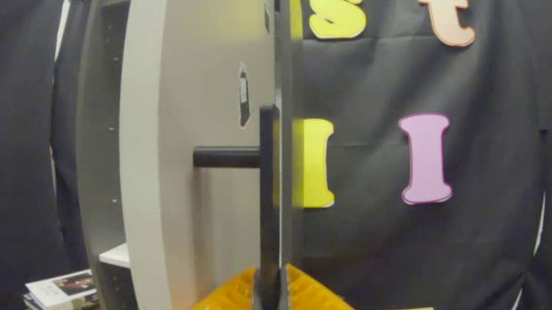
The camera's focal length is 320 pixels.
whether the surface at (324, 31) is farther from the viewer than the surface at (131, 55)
yes
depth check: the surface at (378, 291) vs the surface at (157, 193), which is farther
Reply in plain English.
Of the surface at (378, 291) and the surface at (157, 193), the camera is farther from the surface at (378, 291).
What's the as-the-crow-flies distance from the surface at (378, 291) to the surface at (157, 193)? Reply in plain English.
Measured point to point, the surface at (378, 291) and the surface at (157, 193) are 98.8 centimetres apart.
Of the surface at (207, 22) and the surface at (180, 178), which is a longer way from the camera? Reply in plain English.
Ranking the surface at (207, 22) and the surface at (180, 178) by depth, the farther comes out as the surface at (207, 22).
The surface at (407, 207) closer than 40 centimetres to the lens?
no
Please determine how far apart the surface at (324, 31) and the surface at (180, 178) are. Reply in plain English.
The distance from the surface at (324, 31) to the surface at (180, 178) is 99.5 centimetres.
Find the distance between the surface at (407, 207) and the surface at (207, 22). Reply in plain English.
The vector from the surface at (407, 207) to the surface at (207, 22) has a length of 87.4 centimetres.
